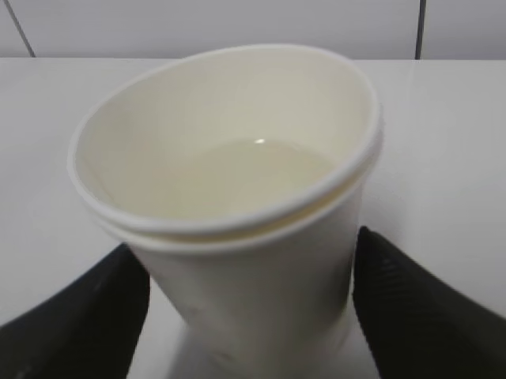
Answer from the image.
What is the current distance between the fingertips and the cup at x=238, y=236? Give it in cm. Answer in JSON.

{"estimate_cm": 5}

